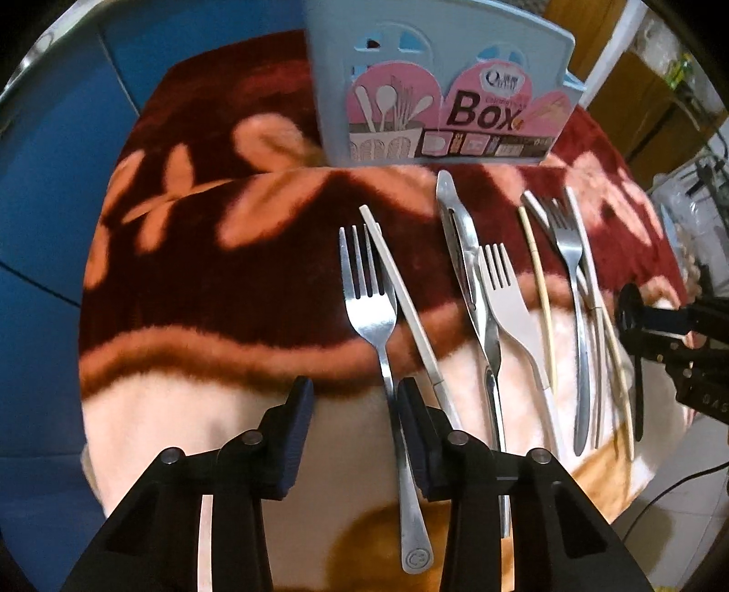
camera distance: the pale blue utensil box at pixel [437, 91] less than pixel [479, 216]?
Yes
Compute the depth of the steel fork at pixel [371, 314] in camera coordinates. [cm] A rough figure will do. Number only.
13
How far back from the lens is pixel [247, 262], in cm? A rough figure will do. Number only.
13
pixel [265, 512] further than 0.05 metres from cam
Yes
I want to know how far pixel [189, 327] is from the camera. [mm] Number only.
126
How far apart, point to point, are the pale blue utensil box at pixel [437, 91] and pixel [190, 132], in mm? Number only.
192
